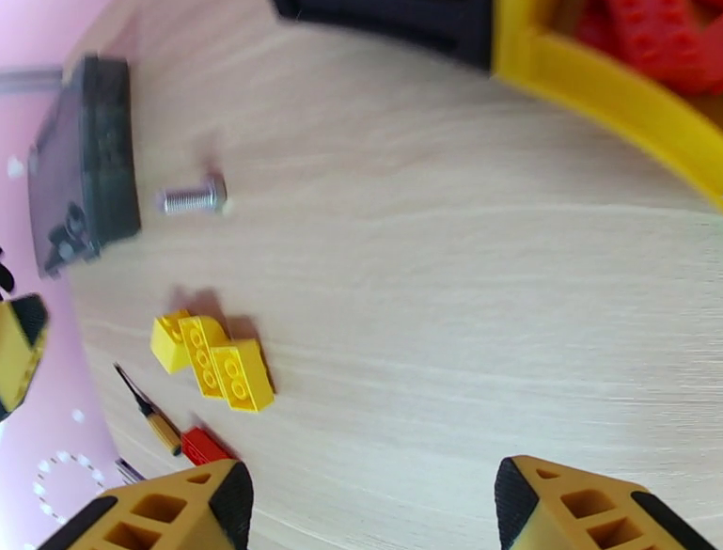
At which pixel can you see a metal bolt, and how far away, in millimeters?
(194, 197), 239 millimeters

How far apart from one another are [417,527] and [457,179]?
0.231m

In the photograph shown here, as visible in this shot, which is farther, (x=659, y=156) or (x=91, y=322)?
(x=91, y=322)

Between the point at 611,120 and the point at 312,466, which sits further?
the point at 312,466

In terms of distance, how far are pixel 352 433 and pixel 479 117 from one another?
0.203 metres

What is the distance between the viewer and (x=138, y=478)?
0.530 meters

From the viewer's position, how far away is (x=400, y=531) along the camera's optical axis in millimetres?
244

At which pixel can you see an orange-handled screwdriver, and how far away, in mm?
(149, 413), 386 mm

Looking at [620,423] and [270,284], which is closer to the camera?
[620,423]

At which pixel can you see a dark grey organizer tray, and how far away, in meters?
[83,159], 0.270 meters

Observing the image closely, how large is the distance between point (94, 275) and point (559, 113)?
0.512m

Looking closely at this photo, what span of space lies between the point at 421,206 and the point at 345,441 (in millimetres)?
161

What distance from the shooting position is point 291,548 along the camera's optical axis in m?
0.324

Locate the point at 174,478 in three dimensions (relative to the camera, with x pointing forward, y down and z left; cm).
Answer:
(7.3, 4.6, 4.3)

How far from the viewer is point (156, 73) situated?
282 millimetres

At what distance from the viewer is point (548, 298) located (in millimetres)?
169

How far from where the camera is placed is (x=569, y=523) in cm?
5.4

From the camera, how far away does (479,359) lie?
192 millimetres

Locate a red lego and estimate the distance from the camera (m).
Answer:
[204,447], 0.322 m

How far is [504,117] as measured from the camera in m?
0.162

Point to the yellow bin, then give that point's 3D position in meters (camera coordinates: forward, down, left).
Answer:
(619, 84), at (0.099, -0.066, -0.087)

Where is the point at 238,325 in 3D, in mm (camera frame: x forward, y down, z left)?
(279, 37, 90)
